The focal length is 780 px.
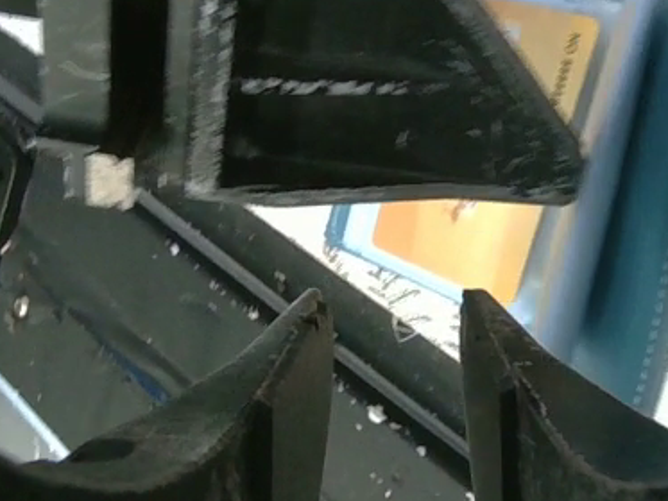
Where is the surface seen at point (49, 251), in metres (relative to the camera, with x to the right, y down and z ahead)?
(-0.134, 0.000, 0.380)

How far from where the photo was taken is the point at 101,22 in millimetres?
117

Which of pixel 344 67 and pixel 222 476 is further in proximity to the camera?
pixel 344 67

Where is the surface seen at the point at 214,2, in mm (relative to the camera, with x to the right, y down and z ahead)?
(-19, -40, 125)

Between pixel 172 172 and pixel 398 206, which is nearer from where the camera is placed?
pixel 172 172

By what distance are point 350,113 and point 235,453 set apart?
0.088 metres

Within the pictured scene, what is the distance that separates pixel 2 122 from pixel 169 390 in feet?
0.548

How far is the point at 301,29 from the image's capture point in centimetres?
14.2

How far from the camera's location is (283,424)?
0.093 metres

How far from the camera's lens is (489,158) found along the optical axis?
158 millimetres

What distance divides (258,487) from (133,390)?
279 mm

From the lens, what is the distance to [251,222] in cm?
30.5

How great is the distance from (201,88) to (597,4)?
12.5 cm

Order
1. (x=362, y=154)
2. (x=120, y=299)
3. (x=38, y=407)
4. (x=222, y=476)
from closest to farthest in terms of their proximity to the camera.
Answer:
(x=222, y=476) < (x=362, y=154) < (x=120, y=299) < (x=38, y=407)

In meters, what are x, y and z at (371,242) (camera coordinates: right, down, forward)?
(0.013, -0.003, 0.261)

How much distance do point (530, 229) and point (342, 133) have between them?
90 mm

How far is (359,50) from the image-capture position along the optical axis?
145mm

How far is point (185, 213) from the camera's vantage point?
32.8cm

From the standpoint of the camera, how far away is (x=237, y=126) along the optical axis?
0.144m

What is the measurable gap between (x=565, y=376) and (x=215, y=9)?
79 mm

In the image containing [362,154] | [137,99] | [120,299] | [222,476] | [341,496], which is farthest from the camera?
[120,299]

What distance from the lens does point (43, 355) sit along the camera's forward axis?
38.2 cm

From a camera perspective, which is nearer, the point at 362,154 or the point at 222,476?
the point at 222,476
